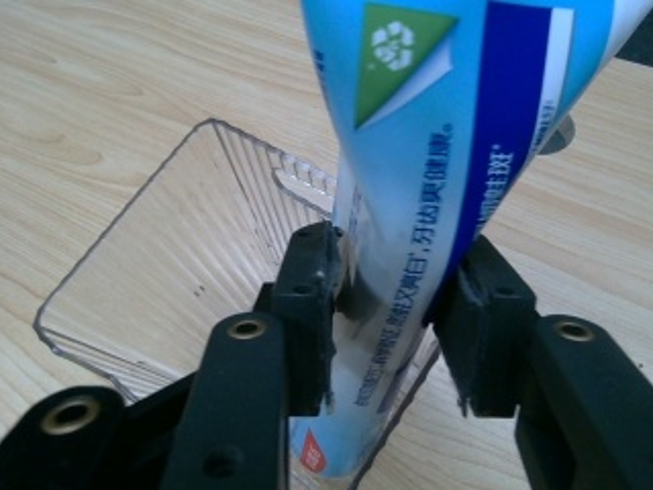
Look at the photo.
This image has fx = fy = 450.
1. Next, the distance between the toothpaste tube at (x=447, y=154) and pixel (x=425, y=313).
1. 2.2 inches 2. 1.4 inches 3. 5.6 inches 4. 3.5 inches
2. 1.4 inches
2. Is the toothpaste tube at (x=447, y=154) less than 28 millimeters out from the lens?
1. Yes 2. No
2. No
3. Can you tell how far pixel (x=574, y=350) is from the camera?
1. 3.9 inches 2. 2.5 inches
2. 2.5 inches
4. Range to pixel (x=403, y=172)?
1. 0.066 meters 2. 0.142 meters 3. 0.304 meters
1. 0.066 meters
